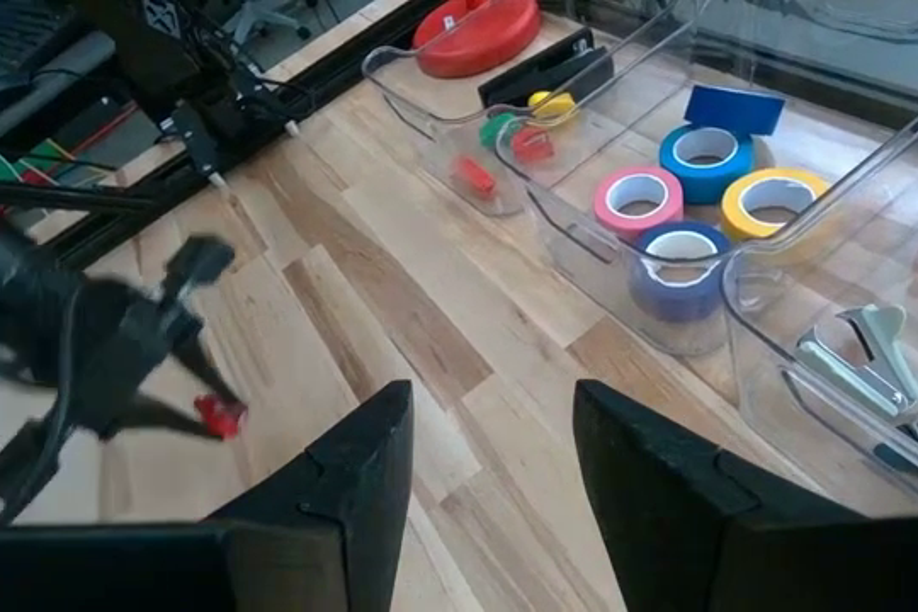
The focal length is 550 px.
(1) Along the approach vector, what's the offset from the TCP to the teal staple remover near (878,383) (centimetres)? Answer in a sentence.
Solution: In the pointing direction, the distance still to close between the jaws and the teal staple remover near (878,383) is 14.8 centimetres.
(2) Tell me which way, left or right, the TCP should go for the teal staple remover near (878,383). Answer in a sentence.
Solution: In the photo, the teal staple remover near (878,383) is found to the right of the gripper.
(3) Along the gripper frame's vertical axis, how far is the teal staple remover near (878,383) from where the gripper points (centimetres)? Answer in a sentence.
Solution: For the arm to point straight at the teal staple remover near (878,383), its up/down shift in the tool frame is 7.8 centimetres down.
